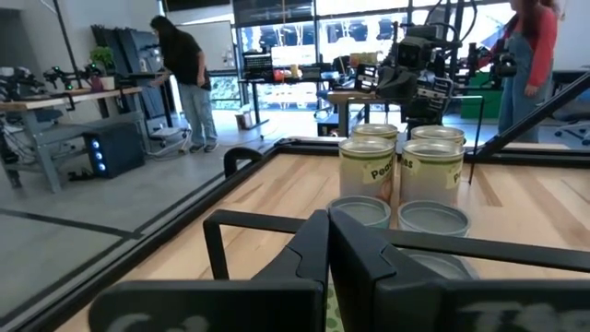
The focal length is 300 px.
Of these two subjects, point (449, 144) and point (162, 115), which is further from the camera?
point (162, 115)

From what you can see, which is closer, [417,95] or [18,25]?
[417,95]

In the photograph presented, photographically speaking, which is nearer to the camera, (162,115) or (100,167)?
(100,167)

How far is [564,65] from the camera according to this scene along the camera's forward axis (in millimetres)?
3445

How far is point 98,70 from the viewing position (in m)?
3.12

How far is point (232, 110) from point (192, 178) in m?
2.31

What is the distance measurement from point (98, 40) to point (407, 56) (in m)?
4.79

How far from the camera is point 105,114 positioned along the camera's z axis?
339.6 cm

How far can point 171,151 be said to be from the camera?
3.60 metres

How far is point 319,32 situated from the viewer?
4.24 meters

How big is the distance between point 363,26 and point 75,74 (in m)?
3.53

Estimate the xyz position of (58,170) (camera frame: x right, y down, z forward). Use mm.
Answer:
(-2460, 10, 3038)

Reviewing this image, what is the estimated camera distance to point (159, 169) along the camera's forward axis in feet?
10.08

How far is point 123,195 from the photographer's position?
2511mm

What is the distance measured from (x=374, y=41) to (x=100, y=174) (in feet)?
12.05

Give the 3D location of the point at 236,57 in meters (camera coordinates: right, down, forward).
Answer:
(-0.955, -1.732, 4.630)

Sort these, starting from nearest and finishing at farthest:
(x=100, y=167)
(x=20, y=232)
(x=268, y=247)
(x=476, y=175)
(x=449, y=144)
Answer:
(x=449, y=144) → (x=268, y=247) → (x=476, y=175) → (x=20, y=232) → (x=100, y=167)

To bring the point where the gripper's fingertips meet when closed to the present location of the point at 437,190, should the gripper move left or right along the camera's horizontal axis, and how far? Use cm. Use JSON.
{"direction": "right", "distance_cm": 14.5}

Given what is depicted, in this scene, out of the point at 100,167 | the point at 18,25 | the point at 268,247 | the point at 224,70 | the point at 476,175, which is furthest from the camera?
the point at 224,70

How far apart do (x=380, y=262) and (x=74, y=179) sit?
3.59 metres

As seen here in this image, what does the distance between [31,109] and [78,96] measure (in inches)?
15.11

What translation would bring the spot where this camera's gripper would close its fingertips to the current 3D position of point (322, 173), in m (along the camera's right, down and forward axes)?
(0.044, -0.009, 0.560)

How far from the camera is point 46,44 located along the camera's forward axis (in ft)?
11.52

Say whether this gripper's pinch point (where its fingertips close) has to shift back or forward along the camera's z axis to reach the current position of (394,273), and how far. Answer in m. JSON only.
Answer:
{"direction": "back", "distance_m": 0.049}

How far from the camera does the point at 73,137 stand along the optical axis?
8.941 ft

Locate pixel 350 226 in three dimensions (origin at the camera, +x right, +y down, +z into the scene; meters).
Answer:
(0.015, 0.017, 0.088)

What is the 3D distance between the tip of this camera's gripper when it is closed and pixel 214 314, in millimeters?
76
